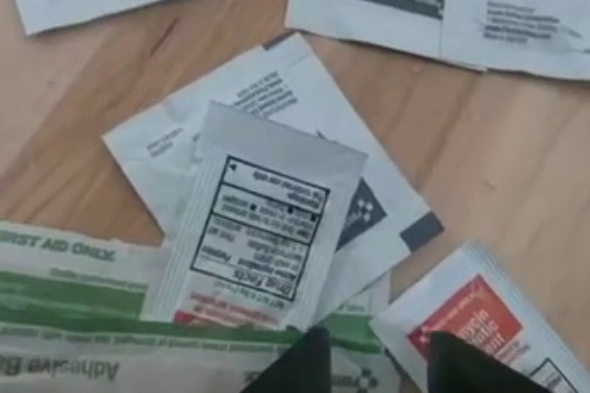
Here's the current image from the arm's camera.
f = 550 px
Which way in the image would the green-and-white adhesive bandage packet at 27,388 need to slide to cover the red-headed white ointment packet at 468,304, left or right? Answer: right
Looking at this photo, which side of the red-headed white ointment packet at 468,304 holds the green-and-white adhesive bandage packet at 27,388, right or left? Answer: left
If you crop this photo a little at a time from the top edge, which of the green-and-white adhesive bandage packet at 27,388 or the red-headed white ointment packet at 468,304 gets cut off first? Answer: the red-headed white ointment packet
